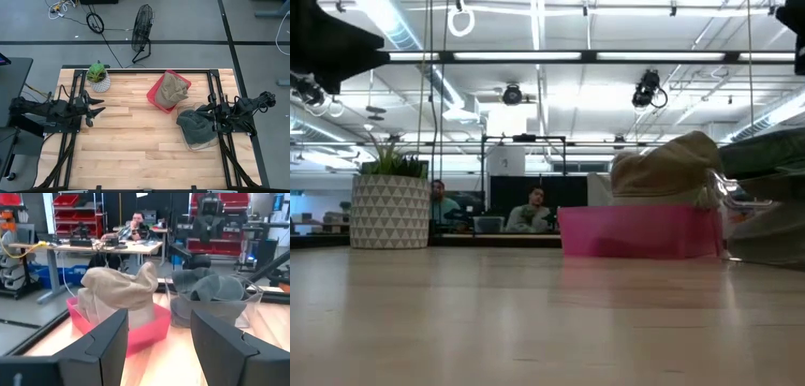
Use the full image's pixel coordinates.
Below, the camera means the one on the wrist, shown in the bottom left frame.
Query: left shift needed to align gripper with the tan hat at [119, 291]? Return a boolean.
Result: true
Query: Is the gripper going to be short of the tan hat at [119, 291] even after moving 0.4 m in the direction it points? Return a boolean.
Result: false
